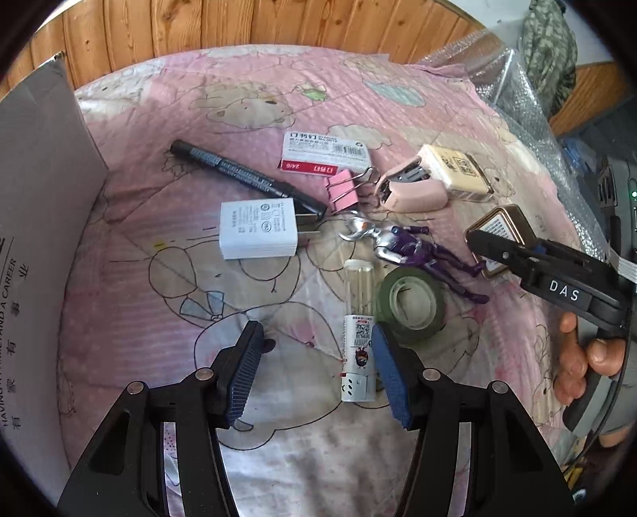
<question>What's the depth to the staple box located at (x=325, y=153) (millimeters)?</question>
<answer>169 mm</answer>
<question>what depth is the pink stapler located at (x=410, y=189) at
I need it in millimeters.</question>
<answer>165 mm</answer>
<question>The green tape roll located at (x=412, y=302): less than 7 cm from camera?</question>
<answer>No</answer>
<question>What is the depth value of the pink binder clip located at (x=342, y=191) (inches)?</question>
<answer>6 in</answer>
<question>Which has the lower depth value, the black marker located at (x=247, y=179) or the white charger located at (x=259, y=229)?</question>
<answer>The white charger</answer>
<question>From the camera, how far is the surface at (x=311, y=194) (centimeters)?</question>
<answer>17 cm</answer>
